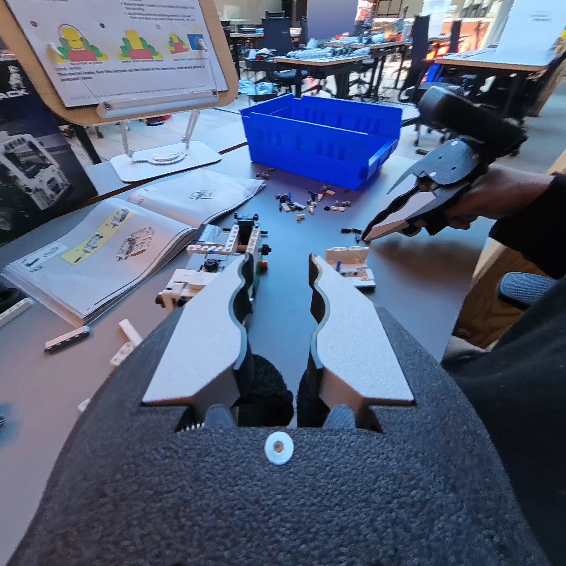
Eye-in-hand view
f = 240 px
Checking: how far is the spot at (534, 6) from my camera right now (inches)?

about 93.3 in

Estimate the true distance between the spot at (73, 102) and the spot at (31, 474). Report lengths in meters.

about 0.480 m

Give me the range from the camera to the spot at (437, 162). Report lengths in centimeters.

about 29.8 cm

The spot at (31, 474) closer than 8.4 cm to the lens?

nope

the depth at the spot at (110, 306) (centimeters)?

about 27.7 cm

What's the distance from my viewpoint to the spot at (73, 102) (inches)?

about 14.4 in

